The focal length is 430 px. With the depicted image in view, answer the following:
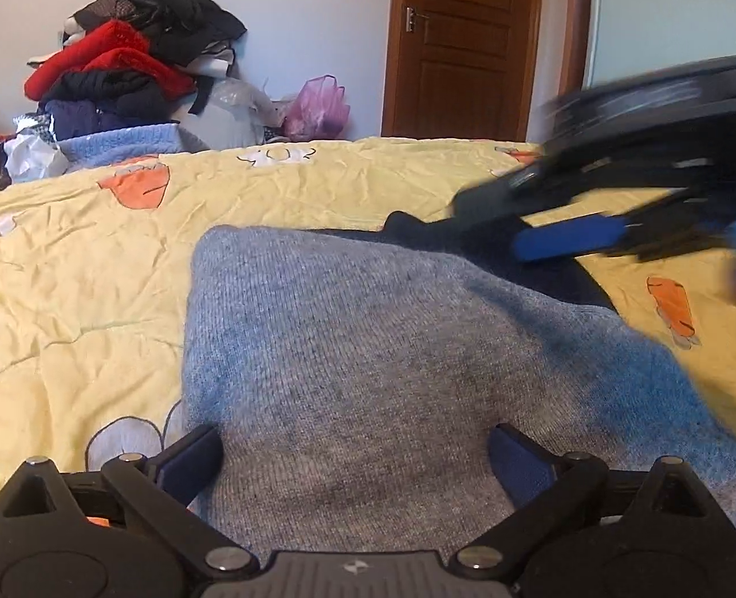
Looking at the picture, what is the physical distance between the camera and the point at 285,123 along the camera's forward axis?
1874 millimetres

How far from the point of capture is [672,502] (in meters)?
0.070

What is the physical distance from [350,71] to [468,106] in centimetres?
70.5

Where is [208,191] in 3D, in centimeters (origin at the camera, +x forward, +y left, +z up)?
(40.5, 16.0, 11.1)

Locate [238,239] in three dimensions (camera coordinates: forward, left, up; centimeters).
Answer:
(20.2, 6.3, 2.9)

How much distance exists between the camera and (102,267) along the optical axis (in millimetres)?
269

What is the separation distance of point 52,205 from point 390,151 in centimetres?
43.1

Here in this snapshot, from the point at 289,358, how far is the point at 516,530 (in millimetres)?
93

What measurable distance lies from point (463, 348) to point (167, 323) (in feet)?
0.526

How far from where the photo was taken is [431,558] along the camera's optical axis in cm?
5.8

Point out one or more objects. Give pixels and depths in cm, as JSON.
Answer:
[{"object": "yellow bedspread", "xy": [44, 291], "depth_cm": 23.5}, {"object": "wooden door", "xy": [463, 40], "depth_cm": 205.2}, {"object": "pink bag", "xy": [319, 109], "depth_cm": 185.0}, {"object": "small grey knit garment", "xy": [372, 361], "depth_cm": 14.1}]

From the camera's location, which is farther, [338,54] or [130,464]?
[338,54]

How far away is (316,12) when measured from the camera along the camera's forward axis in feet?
6.115

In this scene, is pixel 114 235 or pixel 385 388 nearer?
pixel 385 388

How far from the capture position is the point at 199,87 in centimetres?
156.9

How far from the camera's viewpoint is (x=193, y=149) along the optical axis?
29.81 inches

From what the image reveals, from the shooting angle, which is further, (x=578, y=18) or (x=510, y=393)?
(x=578, y=18)

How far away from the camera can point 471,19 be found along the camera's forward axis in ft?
6.514
